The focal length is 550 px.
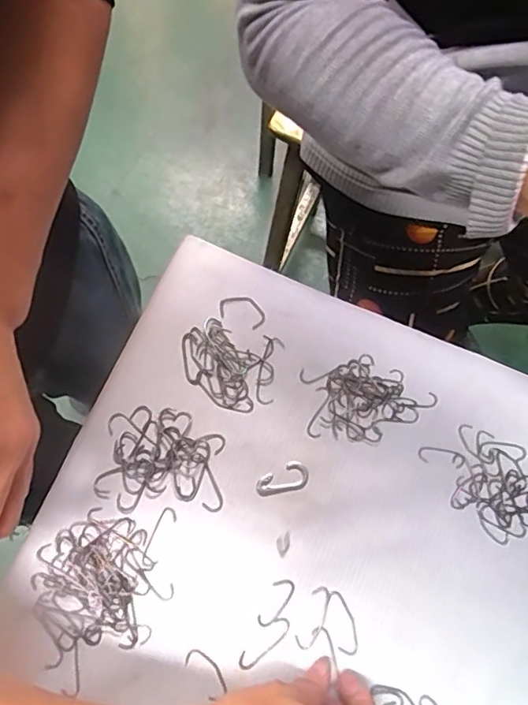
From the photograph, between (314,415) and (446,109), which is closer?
(446,109)

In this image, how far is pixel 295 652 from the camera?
36.3cm

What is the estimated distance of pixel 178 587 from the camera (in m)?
0.371

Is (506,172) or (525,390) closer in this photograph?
(506,172)

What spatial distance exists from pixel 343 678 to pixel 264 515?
0.114m

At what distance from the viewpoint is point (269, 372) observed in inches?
16.29

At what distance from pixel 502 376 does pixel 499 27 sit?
0.251 metres

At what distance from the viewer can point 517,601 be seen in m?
0.377

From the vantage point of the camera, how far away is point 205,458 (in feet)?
1.294

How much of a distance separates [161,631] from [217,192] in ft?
3.763

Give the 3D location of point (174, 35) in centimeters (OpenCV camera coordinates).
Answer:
(-26.1, -92.7, 159.9)

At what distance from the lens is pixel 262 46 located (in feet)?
1.050

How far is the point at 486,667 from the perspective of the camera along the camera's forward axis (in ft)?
1.198

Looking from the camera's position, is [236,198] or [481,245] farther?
[236,198]

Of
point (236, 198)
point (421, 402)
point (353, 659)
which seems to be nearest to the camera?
point (353, 659)

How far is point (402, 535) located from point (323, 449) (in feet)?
0.264

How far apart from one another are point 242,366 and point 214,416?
0.043 m

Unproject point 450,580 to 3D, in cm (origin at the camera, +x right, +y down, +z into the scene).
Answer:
(12.9, 15.8, 37.9)

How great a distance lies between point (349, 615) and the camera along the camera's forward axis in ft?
1.215

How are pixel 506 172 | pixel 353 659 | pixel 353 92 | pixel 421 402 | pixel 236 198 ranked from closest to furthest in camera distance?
pixel 506 172
pixel 353 92
pixel 353 659
pixel 421 402
pixel 236 198

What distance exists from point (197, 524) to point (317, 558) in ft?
0.285

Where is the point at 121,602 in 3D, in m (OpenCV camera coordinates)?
(-0.095, 0.166, 0.364)

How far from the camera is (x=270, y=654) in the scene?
36.2 centimetres
